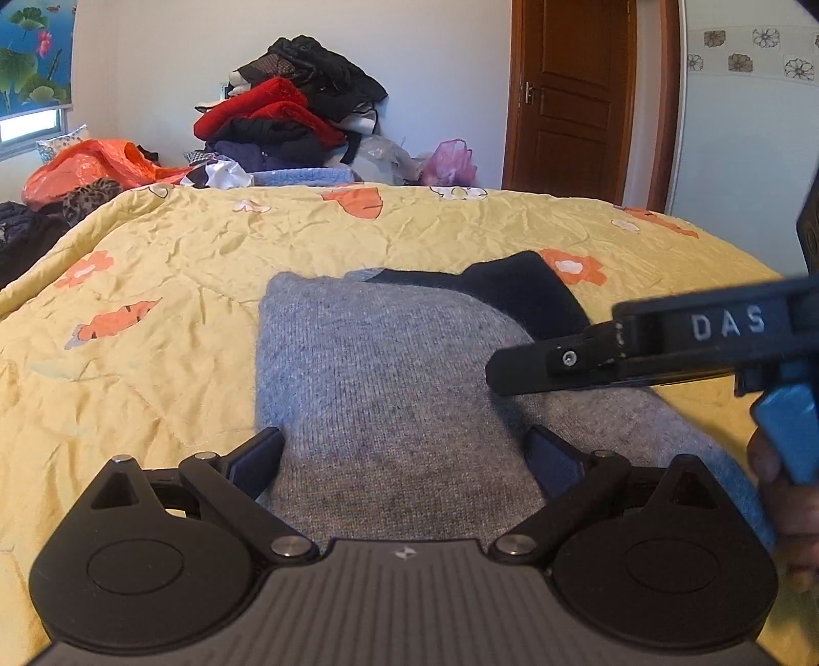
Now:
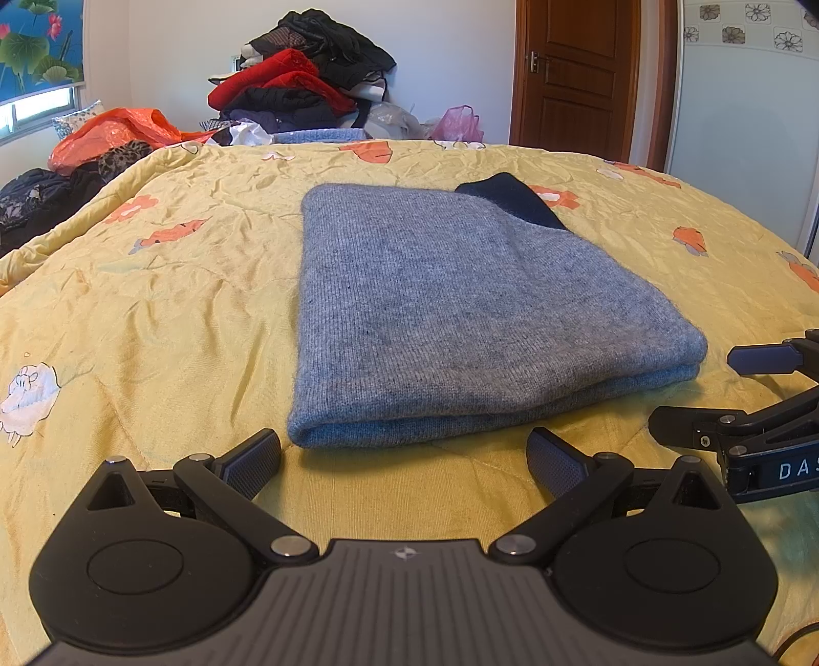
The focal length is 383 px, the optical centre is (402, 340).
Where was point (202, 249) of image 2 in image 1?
[142, 357]
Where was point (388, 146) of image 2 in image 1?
[378, 193]
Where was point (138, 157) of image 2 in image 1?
[104, 198]
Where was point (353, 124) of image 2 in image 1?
[342, 159]
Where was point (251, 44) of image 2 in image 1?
[239, 71]
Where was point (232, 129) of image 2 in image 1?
[208, 168]
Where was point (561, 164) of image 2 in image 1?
[573, 215]
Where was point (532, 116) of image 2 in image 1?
[526, 149]
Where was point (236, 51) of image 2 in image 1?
[224, 78]
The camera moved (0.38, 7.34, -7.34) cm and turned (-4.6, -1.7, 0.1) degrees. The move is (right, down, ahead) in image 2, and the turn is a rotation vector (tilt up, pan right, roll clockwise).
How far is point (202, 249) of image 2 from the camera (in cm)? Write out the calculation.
Same point in image 1: (142, 357)
Lens distortion: too large to triangulate
Depth by eye ≈ 29.7 cm
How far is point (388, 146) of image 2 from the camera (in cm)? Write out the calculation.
Same point in image 1: (378, 193)
Lens distortion: too large to triangulate
Depth by eye ≈ 63.3 cm
